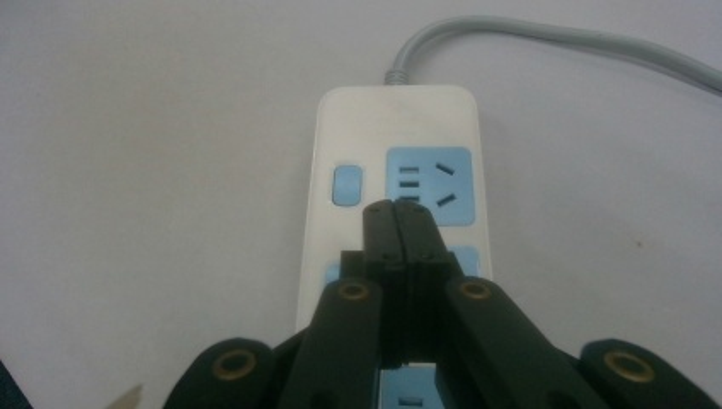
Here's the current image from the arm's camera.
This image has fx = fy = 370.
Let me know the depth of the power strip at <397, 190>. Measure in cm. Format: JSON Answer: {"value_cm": 14.7}
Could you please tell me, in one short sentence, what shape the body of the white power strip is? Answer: The power strip's body is a long rectangle with rounded corners.
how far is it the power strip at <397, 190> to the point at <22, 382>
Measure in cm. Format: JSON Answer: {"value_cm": 17.8}
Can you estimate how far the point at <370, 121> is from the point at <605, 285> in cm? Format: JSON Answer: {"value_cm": 12.2}
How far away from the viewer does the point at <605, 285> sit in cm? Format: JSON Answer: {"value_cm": 15.7}
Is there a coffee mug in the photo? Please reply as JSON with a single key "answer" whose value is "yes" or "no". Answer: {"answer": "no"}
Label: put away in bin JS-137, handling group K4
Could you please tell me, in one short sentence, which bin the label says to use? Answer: The label says to use bin JS-137.
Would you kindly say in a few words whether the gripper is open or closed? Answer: The gripper is closed.
